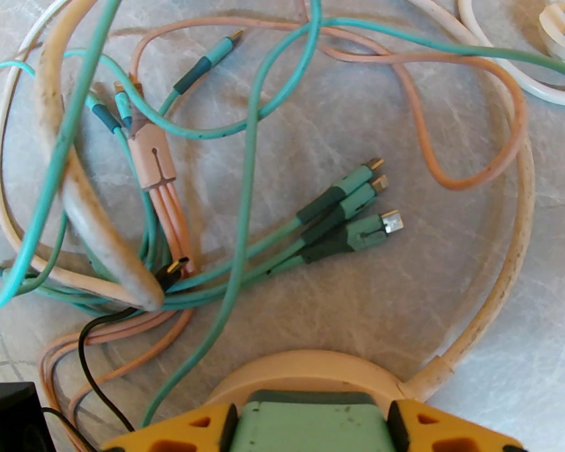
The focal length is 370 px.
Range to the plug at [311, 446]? 6.8cm
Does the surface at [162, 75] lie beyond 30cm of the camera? no
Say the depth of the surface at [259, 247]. 13.9cm
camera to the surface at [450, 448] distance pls 6.5cm
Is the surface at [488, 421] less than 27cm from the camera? yes
